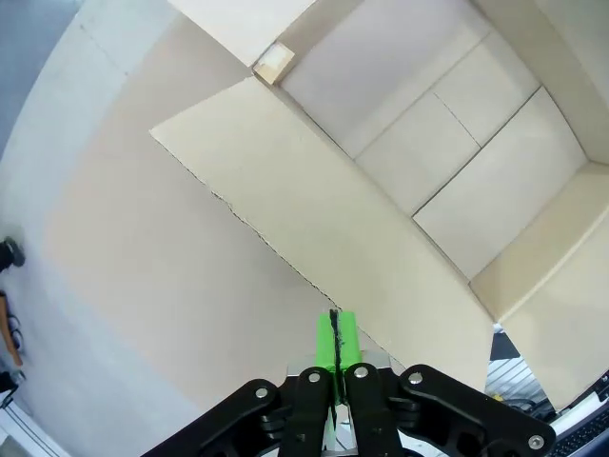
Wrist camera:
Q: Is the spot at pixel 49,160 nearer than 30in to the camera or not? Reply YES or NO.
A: YES
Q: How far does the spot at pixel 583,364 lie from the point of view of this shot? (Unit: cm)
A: 22.8cm
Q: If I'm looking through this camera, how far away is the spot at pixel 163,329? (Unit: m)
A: 0.503m
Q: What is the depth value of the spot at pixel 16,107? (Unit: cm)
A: 112.2cm
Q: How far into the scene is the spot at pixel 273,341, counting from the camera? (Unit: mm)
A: 481mm
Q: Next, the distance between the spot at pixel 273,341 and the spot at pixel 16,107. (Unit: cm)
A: 161.6cm
